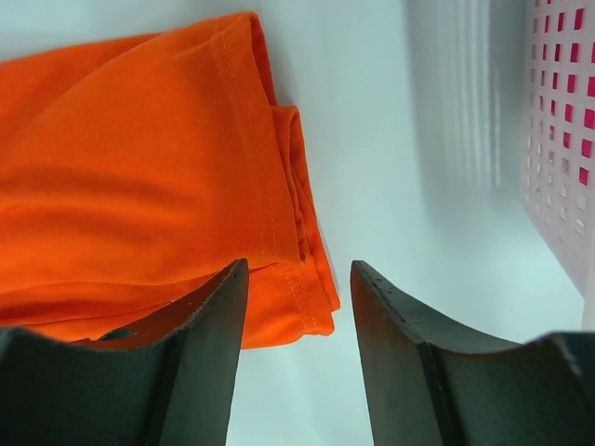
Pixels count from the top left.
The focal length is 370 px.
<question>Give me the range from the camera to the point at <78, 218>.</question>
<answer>18.3cm</answer>
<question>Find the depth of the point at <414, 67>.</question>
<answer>18.3cm</answer>
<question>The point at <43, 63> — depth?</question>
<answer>17.1cm</answer>
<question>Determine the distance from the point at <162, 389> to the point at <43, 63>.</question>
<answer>18.2cm</answer>
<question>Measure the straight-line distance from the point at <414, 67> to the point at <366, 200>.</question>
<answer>7.4cm</answer>
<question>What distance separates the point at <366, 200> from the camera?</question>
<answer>21.1cm</answer>
